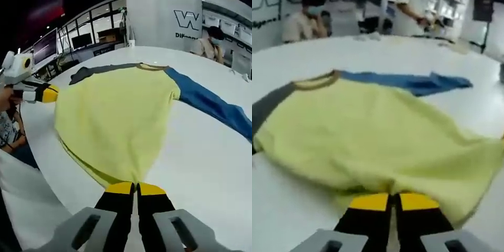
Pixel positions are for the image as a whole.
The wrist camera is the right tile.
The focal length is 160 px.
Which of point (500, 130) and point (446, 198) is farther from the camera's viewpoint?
point (500, 130)

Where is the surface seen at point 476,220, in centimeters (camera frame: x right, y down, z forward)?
(11.2, 11.3, 14.2)

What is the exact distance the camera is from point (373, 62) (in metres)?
0.54

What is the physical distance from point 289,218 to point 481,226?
21.4cm

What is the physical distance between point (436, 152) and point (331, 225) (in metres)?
0.17

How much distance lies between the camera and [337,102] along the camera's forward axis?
0.31 m

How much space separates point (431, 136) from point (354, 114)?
13.5 cm

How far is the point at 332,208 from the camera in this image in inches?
5.96

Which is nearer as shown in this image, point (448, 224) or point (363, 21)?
point (448, 224)

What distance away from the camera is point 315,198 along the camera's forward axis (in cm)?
15.8

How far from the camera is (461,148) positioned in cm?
21.8

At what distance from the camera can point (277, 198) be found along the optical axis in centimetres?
14.8

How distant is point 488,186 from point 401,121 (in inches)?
6.99

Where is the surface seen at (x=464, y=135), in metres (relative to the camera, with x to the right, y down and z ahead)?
(0.148, 0.018, 0.252)

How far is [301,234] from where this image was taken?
0.12 meters

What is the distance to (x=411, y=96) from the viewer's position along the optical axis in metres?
0.34

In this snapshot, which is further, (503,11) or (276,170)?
(503,11)
